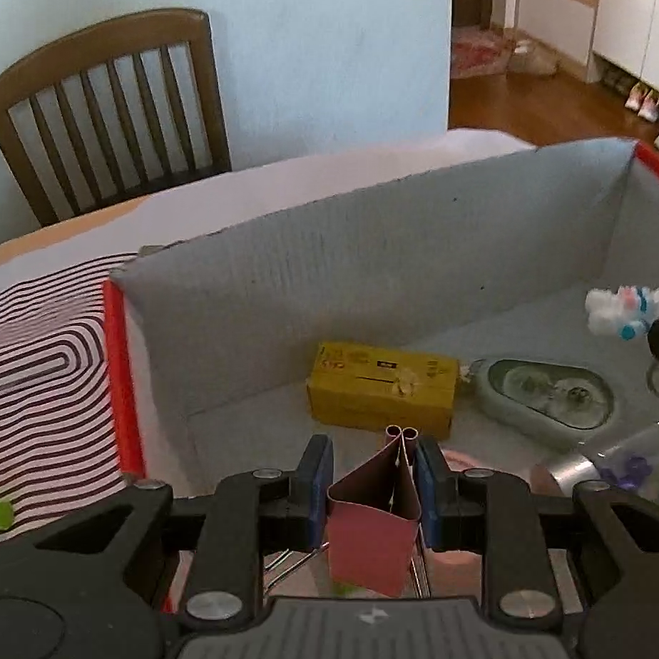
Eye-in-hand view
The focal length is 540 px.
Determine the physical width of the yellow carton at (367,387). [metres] 0.042 meters.
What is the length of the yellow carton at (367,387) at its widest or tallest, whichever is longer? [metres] 0.071 meters.
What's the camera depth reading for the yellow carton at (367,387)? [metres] 0.254 meters.
